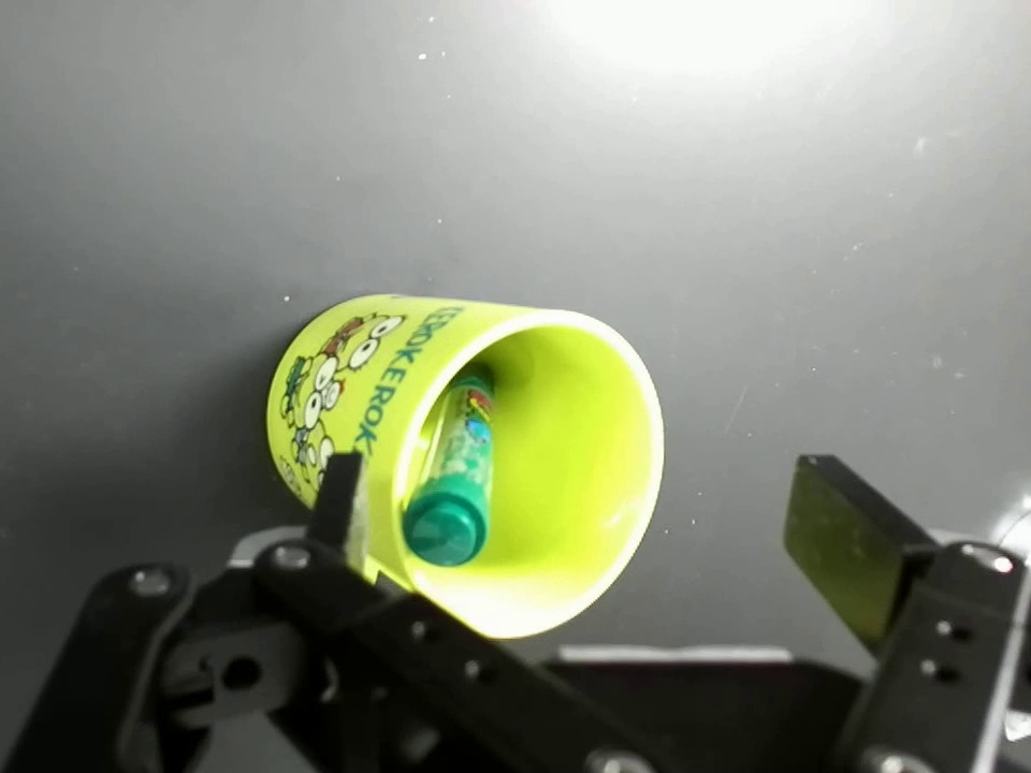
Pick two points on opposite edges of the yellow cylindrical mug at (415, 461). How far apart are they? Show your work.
Actual span: about 11.9 cm
Edge pixels: (268, 445), (659, 489)
Span in the image = sqrt((659 - 268)^2 + (489 - 445)^2) = 393 px
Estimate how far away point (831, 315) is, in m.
0.41
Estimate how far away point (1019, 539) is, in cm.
55.0
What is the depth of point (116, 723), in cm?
8.3
